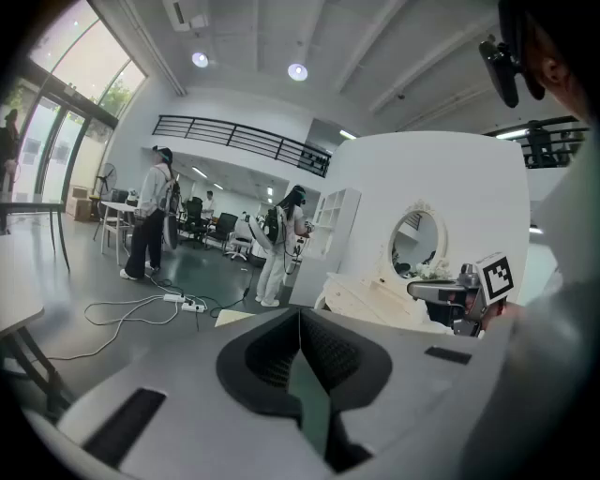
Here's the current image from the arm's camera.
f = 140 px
How far from the surface at x=308, y=180 is the railed balcony located at x=239, y=140 in centimeters? Digits only.
Answer:
235
How much depth separates the surface at x=253, y=246 from the surface at x=306, y=165 in centimeters? Digits only.
Answer:
85
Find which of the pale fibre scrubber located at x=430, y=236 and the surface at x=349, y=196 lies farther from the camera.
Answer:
not visible
